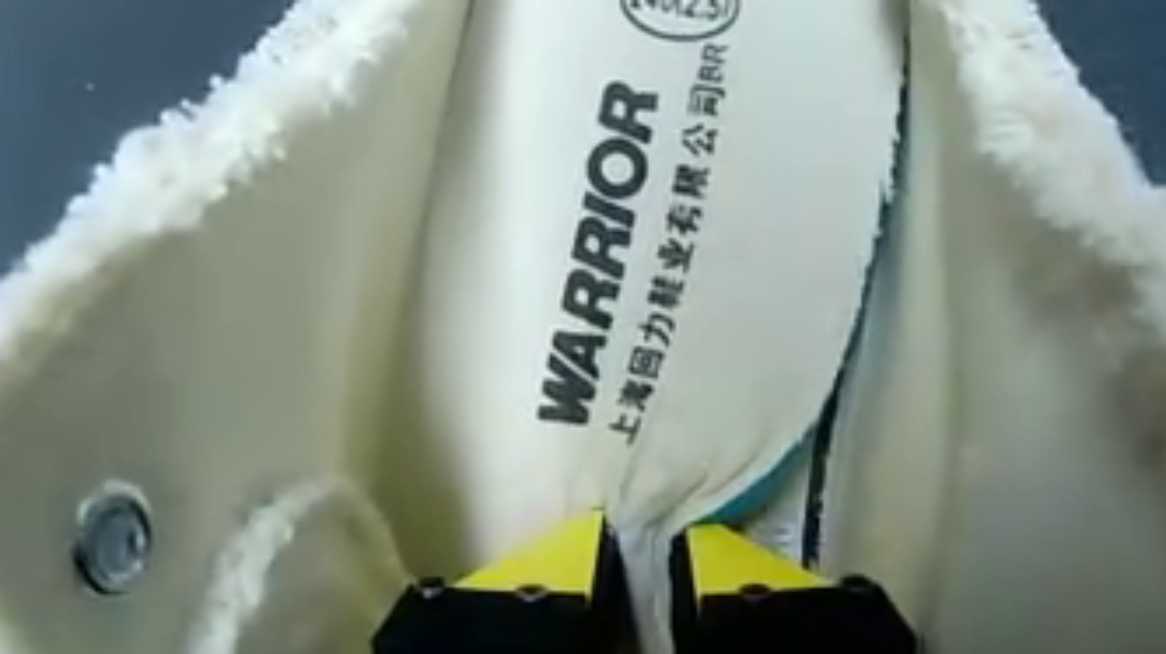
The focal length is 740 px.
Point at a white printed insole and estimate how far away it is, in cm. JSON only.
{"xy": [667, 145], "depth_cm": 9.9}
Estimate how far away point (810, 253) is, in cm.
9.6
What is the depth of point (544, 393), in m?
0.104
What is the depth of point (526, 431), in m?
0.104
